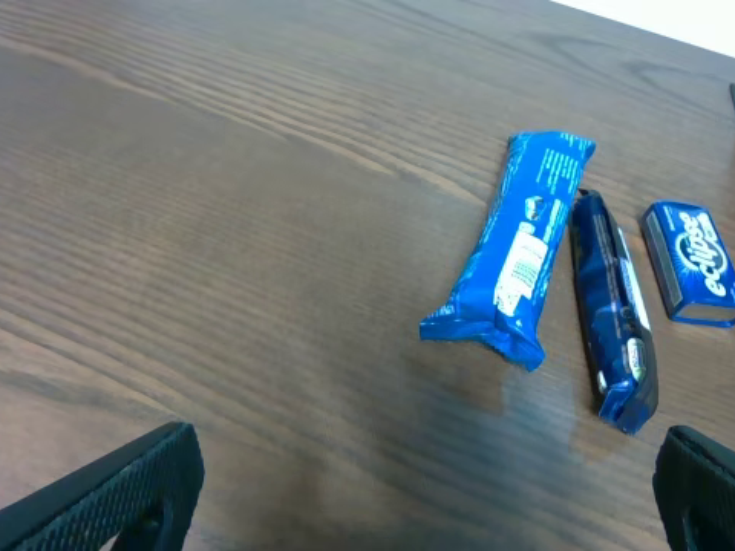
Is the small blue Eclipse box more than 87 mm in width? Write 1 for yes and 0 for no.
0

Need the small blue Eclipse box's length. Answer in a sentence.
I'd say 81 mm.

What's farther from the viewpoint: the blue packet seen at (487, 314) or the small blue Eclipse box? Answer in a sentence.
I'd go with the small blue Eclipse box.

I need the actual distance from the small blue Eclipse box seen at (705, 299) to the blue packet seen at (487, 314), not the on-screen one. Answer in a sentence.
I get 131 mm.

